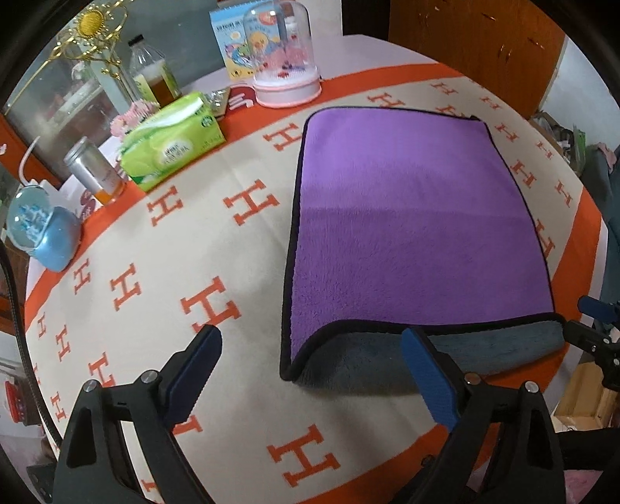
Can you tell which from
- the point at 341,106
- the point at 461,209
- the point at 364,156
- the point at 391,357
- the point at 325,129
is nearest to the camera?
the point at 391,357

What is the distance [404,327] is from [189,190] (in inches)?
10.51

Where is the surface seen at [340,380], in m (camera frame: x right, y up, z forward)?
(0.022, -0.081, 0.151)

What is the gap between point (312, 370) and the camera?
0.488 ft

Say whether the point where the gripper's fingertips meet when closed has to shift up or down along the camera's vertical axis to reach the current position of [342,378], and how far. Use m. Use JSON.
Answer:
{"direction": "down", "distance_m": 0.045}

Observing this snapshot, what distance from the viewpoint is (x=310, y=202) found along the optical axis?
0.724 feet

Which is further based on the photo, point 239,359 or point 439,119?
point 439,119

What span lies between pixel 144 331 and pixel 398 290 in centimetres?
24.0

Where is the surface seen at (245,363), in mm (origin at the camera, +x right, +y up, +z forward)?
(-50, -80, 175)

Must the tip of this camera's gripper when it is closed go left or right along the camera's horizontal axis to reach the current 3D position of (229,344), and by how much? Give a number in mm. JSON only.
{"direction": "left", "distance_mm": 64}

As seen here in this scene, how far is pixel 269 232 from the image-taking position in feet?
0.715

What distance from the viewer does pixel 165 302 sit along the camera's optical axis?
0.655 feet

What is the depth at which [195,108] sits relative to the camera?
0.719ft

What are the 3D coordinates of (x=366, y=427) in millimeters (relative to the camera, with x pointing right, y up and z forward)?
(45, -126, 147)

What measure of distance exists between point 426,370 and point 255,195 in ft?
0.712

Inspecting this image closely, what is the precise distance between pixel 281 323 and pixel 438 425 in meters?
0.160

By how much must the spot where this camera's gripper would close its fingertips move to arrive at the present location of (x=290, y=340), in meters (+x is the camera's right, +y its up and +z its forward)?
(-0.013, -0.024, 0.043)

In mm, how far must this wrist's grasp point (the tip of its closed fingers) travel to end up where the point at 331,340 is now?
35

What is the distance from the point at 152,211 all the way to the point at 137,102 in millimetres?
220

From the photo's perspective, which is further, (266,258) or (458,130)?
(458,130)

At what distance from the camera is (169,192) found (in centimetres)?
25.4

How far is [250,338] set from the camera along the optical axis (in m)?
0.182

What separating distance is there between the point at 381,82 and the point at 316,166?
0.877 ft

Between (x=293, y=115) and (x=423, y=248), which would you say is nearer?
(x=423, y=248)

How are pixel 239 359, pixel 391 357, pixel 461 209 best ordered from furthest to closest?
1. pixel 461 209
2. pixel 239 359
3. pixel 391 357

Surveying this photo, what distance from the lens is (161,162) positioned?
23.5 cm

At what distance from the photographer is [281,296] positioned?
194 mm
